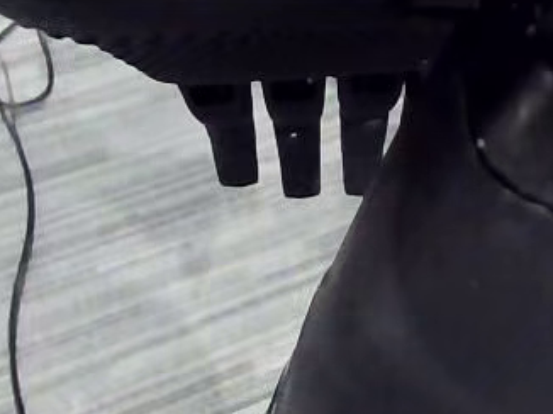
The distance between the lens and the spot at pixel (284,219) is 0.692 metres.
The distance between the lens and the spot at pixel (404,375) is 0.081 metres.
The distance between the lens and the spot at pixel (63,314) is 0.653 metres.
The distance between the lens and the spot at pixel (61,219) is 0.712 metres.
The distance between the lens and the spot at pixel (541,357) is 0.071 metres.
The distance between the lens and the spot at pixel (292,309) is 0.636 metres.
